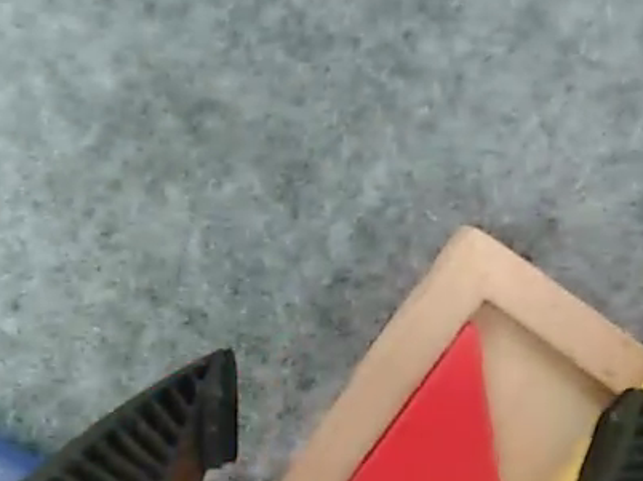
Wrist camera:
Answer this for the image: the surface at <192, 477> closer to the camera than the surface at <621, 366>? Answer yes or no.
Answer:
yes
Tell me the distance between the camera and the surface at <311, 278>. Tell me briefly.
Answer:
About 144mm.
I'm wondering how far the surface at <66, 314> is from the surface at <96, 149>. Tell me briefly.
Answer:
34mm or so.
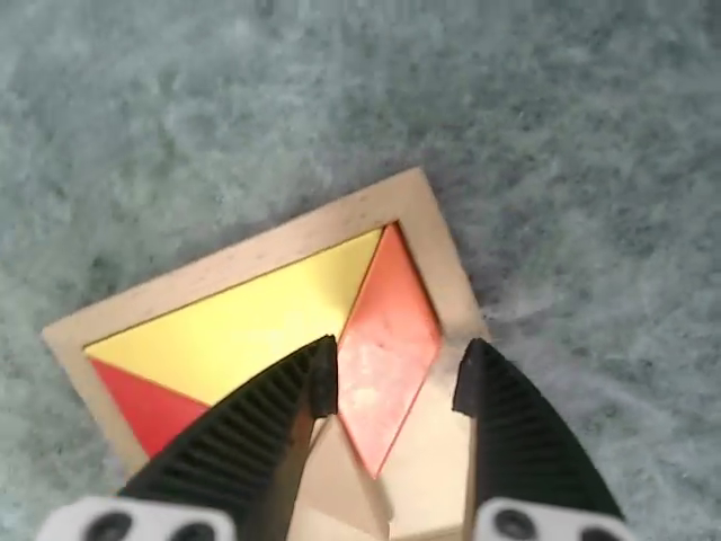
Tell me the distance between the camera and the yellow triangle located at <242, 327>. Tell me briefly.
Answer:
About 142mm.
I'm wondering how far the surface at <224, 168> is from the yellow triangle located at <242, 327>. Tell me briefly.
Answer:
44mm or so.
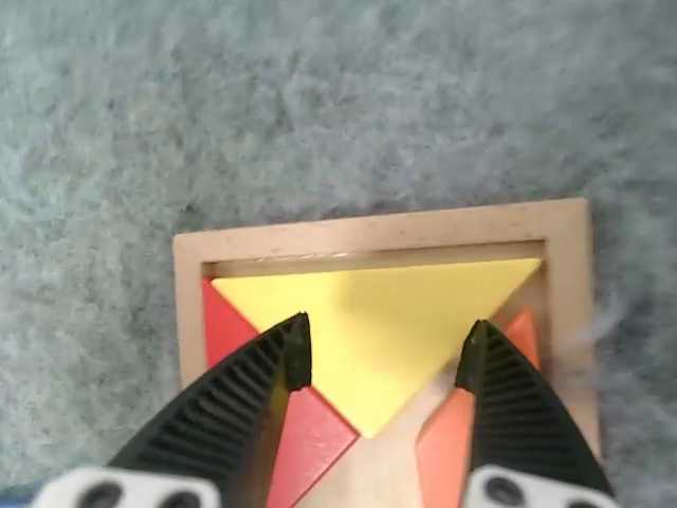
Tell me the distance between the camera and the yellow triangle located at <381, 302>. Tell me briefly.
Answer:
About 136mm.
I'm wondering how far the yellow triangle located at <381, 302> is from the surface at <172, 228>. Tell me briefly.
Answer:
80mm or so.
